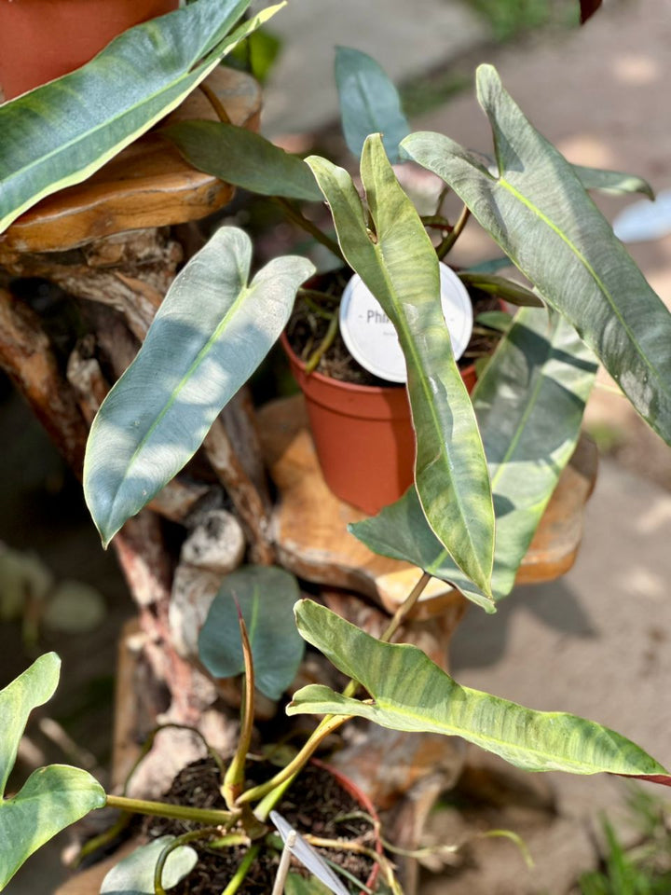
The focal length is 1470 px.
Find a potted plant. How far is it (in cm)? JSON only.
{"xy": [316, 320], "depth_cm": 96.5}
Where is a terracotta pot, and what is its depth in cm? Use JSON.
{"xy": [362, 434], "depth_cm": 92.7}
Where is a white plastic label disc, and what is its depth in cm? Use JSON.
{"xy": [382, 333], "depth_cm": 88.9}
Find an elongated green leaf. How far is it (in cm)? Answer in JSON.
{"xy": [422, 351], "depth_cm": 74.5}
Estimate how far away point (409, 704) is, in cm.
74.4
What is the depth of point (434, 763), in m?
1.015
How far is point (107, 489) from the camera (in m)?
0.715
